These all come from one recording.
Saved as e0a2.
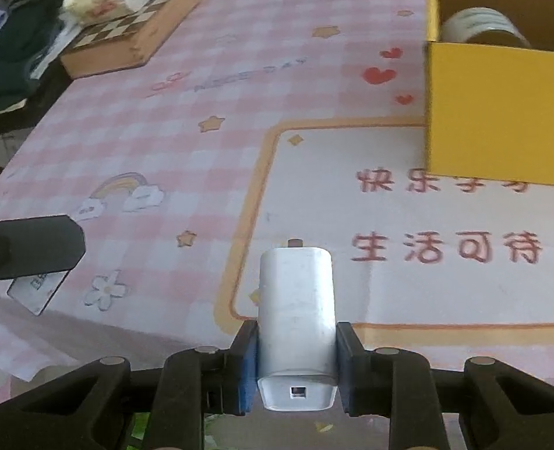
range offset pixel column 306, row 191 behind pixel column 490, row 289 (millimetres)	88
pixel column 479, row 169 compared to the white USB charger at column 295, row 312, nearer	white USB charger at column 295, row 312
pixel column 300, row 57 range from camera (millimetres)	477
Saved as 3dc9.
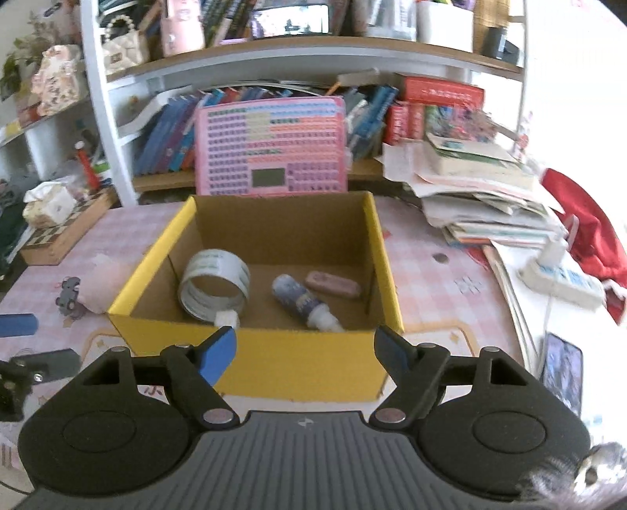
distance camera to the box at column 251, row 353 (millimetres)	214
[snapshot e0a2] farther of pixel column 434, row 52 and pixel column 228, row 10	pixel column 228, row 10
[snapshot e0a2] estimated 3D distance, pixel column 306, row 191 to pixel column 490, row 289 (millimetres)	160
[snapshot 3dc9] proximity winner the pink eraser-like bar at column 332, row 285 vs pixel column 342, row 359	pixel column 342, row 359
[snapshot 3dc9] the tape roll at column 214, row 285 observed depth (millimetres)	328
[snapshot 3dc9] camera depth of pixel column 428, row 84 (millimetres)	543
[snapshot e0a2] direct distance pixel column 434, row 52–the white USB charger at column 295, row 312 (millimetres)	195
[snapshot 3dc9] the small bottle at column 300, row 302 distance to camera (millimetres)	332
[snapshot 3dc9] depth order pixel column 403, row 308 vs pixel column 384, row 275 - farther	pixel column 403, row 308
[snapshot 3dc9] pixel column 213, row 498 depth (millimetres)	31
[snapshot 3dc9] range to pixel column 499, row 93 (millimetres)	629
